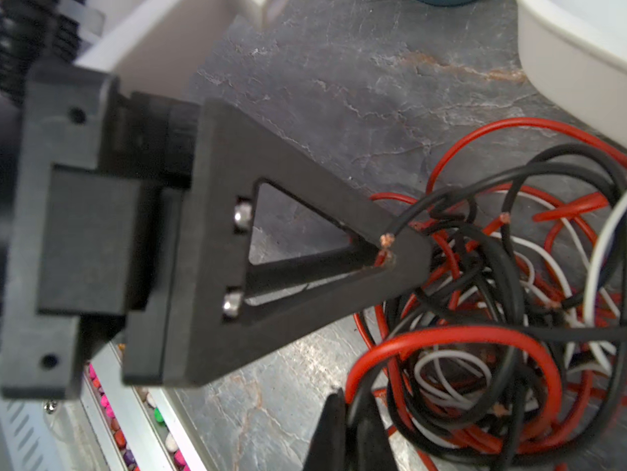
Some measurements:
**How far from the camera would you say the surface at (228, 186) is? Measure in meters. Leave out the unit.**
0.082

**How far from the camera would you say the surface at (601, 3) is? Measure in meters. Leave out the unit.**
0.152

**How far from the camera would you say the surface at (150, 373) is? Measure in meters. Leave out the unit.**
0.083

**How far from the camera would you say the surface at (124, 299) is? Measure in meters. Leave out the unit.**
0.074

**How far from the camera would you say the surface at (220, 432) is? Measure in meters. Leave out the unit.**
0.206

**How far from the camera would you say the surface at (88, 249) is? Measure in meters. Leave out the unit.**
0.072

